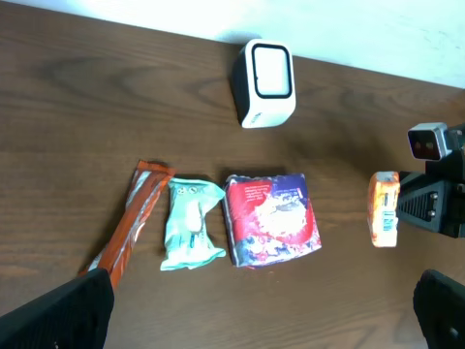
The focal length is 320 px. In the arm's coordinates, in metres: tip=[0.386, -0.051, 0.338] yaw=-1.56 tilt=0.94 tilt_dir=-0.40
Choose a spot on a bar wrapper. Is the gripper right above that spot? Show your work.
Bar wrapper: at (384, 188)
Spot straight below the gripper: (122, 294)
Error right in the image: about 0.216 m
Error up in the image: about 0.108 m
Image right, in the arm's axes = (cos(yaw), sin(yaw)) = (cos(-1.56), sin(-1.56)) = (0.011, -1.000)
Image up, in the arm's axes = (-sin(yaw), cos(yaw)) = (1.000, 0.011)
Move = error right * image right + error up * image up = 0.216 * (0.011, -1.000) + 0.108 * (1.000, 0.011) = (0.110, -0.215) m
Goal = tip + move = (0.386, -0.051) + (0.110, -0.215) = (0.496, -0.266) m
Distance to move = sqrt(0.110^2 + (-0.215)^2) = 0.242 m
Lined up (within 0.02 m)? 0.242 >= 0.02, so no
